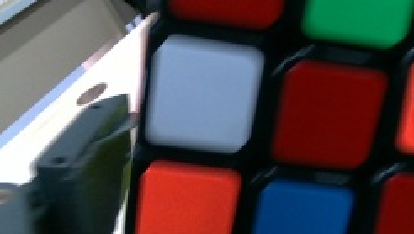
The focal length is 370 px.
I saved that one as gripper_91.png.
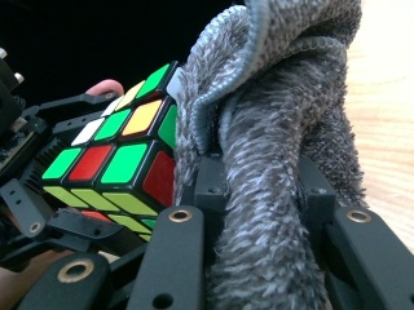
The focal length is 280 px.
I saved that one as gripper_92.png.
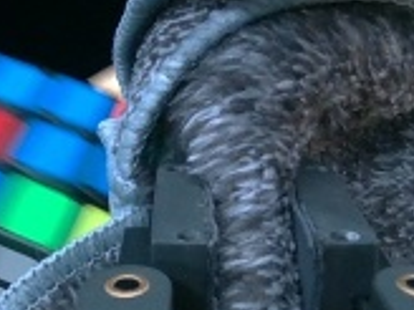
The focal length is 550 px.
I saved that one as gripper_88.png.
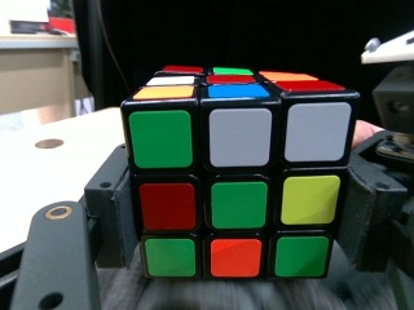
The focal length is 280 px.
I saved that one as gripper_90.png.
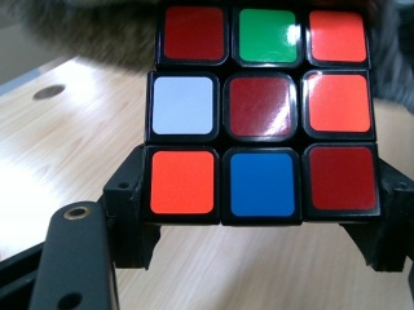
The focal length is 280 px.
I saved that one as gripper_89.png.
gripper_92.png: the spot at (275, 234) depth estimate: 66 millimetres
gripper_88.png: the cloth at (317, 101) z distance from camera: 94 millimetres
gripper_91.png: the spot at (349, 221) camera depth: 86 millimetres
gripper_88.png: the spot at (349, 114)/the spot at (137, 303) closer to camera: the spot at (137, 303)
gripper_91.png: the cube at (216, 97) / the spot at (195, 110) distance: 5 millimetres
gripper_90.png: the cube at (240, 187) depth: 82 millimetres
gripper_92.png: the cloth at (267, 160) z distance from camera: 77 millimetres
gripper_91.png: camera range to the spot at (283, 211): 86 millimetres
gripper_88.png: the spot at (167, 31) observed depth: 96 millimetres
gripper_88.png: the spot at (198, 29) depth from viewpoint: 93 millimetres
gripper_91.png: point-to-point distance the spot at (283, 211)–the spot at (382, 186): 23 millimetres
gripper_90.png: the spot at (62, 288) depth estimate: 48 millimetres
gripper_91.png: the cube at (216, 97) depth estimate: 81 millimetres
